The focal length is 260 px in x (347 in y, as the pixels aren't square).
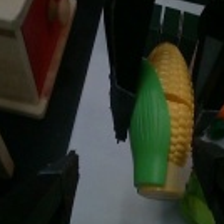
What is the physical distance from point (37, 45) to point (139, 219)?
0.153 meters

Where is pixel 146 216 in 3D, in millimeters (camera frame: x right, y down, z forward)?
(31, 70, 232)

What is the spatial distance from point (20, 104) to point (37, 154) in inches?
1.76

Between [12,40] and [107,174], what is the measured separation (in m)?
0.120

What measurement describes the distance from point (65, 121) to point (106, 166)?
5.6 cm

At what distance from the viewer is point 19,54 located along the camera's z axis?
22.5cm

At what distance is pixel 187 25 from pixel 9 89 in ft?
0.627

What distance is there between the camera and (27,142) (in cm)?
26.2

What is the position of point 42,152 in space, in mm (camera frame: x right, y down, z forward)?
(-66, 30, 257)

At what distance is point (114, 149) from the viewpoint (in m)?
0.259

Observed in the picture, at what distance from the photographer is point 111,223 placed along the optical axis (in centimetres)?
22.9

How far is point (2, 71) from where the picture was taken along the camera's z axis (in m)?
0.244

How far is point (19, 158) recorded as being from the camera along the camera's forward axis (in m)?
0.255

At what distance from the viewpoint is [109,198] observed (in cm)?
23.8

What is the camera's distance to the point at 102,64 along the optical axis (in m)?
0.303

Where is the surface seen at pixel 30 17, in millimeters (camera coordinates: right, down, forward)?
(-69, -61, 230)

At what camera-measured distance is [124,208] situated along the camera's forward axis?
0.235 m

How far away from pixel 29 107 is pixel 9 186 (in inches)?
2.41
